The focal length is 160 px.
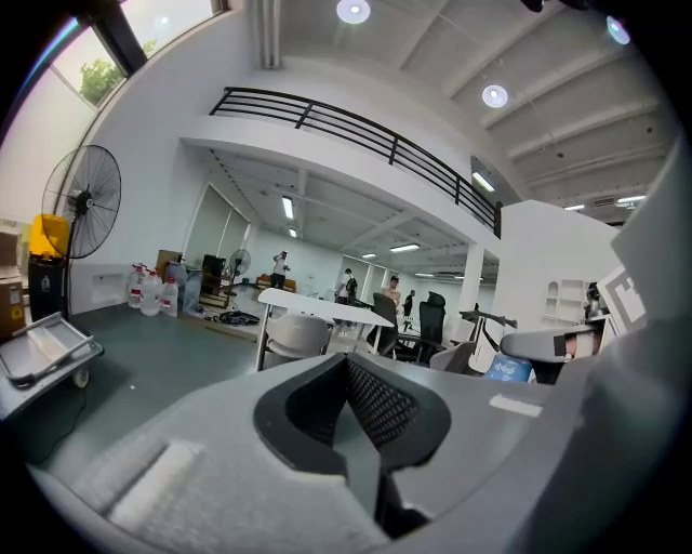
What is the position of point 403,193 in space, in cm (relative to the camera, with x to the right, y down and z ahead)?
(85.0, -118.9, 218.4)

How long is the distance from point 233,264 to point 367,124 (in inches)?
205.50

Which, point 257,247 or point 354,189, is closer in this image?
point 354,189

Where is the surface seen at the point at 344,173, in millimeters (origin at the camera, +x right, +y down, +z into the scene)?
(-17, -1330, 1968)

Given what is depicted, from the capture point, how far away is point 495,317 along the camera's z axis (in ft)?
6.084

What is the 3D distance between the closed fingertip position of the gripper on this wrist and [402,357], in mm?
1692

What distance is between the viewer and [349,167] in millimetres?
1968

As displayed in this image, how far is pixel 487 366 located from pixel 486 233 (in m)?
2.535

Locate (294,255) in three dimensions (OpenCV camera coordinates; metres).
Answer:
(-1.937, -0.698, 6.045)

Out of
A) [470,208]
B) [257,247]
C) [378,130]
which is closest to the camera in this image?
[378,130]

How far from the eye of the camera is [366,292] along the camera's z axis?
677.2cm

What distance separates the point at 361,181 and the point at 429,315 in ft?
6.457

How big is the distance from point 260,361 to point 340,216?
3.948 metres

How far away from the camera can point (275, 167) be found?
248.4 centimetres

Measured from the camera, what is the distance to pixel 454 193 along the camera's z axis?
9.114 ft

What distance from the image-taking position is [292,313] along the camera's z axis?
0.949 metres

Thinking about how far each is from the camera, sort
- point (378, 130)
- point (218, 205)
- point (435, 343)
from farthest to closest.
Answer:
point (218, 205) > point (378, 130) > point (435, 343)

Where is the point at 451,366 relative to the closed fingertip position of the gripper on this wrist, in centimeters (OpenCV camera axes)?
(72.8, 58.9, 82.8)

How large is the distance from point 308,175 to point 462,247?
156.28 inches

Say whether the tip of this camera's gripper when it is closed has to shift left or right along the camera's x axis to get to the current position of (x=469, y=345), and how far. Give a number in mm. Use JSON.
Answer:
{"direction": "right", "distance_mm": 906}

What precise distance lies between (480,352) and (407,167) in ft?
10.458

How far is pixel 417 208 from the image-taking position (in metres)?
2.294

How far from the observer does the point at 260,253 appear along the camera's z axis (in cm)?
578.7

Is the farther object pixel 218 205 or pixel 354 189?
pixel 218 205

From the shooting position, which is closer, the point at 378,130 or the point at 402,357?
the point at 402,357

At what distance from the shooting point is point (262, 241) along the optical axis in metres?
5.776

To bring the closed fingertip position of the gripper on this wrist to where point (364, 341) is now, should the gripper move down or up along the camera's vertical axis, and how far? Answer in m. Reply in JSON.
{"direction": "down", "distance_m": 0.684}
